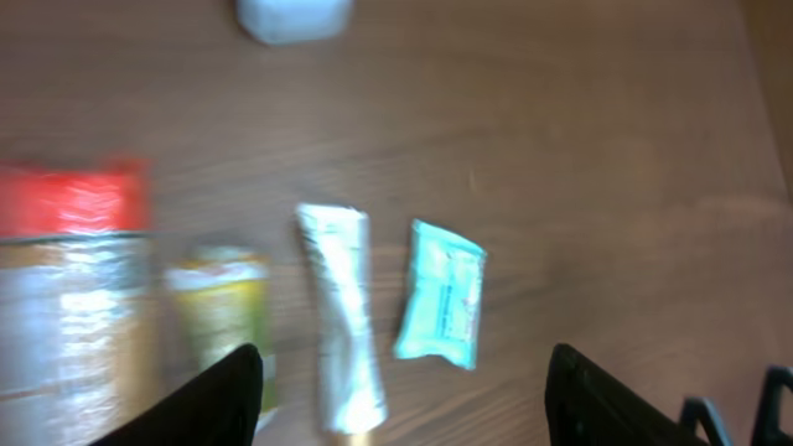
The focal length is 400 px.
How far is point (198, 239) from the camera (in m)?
0.345
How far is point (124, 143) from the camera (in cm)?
33.5
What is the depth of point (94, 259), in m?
0.288
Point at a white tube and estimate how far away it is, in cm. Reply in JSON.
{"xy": [335, 224], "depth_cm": 35.3}
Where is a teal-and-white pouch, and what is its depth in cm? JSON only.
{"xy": [447, 262], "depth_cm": 39.8}
